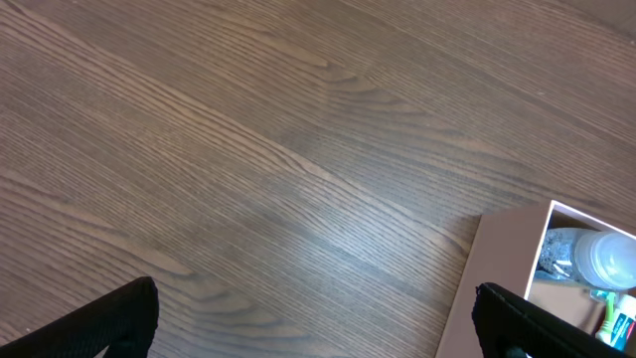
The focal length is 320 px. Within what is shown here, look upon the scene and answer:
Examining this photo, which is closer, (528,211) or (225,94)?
(528,211)

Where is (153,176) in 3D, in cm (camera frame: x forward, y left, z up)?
(34.6, 17.9, 0.4)

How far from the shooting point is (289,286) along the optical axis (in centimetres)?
33.3

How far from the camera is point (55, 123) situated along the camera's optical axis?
0.35 meters

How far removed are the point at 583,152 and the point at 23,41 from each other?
0.68 meters

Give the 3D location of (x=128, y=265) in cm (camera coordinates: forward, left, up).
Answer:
(32.4, 19.3, -8.6)

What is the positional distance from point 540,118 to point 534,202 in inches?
4.33

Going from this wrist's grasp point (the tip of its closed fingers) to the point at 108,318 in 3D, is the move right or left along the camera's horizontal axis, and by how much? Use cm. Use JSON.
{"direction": "left", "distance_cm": 4.7}

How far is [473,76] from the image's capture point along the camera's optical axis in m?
0.41

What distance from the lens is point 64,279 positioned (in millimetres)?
316

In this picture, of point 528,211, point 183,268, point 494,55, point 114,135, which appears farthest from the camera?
point 494,55

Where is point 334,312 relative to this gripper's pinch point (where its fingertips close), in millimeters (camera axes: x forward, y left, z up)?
(235, -16, -102)

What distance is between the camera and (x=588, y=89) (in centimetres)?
42.1

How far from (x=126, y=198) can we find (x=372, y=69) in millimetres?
317

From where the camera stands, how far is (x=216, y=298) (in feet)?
1.06

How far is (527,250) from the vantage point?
0.27 metres

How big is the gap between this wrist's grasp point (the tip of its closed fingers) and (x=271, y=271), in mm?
252

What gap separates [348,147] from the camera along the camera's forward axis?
37.3 centimetres

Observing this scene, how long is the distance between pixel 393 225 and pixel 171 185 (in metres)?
0.24

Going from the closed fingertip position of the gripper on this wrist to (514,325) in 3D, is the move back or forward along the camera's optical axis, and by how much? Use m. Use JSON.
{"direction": "back", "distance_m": 0.019}

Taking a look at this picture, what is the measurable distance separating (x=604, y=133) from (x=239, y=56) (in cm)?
46.9

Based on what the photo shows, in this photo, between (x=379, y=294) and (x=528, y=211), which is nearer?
(x=528, y=211)

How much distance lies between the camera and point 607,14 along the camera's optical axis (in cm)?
44.9

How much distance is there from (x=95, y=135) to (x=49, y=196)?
0.08 meters

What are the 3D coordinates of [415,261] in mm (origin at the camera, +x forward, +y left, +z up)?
(350, -104, -88)

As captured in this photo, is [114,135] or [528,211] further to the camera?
[114,135]

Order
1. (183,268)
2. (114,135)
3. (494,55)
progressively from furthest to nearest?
(494,55) → (114,135) → (183,268)
